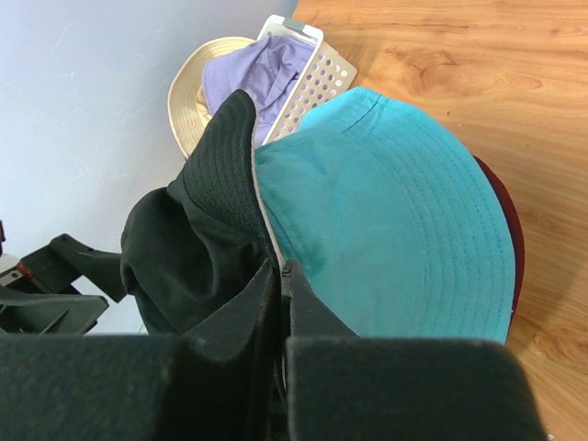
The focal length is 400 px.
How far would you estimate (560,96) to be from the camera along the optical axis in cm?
33.7

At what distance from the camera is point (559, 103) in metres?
0.336

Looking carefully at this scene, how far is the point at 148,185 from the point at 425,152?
74.5 cm

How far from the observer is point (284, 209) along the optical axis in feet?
0.565

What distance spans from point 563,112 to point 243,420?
382 millimetres

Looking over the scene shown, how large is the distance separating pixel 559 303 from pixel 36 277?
480 mm

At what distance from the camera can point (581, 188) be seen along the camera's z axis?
306mm

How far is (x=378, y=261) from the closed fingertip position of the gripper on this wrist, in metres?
0.052

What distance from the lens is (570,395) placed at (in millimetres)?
277

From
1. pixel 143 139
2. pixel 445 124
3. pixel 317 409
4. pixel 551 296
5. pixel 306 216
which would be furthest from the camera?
pixel 143 139

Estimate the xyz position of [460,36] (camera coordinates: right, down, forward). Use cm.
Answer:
(19.0, -20.9, 44.1)

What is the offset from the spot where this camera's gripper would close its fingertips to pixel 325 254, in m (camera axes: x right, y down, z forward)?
(0.017, -0.004, 0.021)

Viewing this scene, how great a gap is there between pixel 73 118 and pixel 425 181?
2.407ft

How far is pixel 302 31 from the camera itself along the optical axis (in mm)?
559

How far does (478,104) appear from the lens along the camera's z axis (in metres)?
0.399

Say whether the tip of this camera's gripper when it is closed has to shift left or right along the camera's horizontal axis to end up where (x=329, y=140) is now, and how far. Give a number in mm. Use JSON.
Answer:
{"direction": "right", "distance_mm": 21}

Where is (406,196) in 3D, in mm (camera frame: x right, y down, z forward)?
(54, -12, 188)

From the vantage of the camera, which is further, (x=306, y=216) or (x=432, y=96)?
(x=432, y=96)

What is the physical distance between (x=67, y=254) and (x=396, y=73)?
17.76 inches

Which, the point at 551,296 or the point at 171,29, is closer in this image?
the point at 551,296

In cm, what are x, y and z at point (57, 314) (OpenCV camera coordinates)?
(-20.7, 8.3, 34.7)

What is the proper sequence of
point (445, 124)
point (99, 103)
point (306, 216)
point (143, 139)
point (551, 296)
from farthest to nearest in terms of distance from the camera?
point (143, 139)
point (99, 103)
point (445, 124)
point (551, 296)
point (306, 216)

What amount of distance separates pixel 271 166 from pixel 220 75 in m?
0.557

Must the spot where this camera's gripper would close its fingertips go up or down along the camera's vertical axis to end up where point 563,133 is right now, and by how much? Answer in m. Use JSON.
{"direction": "up", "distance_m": 0.092}

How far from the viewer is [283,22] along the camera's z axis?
2.024ft

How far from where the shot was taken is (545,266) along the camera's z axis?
312 mm

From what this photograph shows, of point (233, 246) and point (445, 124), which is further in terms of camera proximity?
point (445, 124)
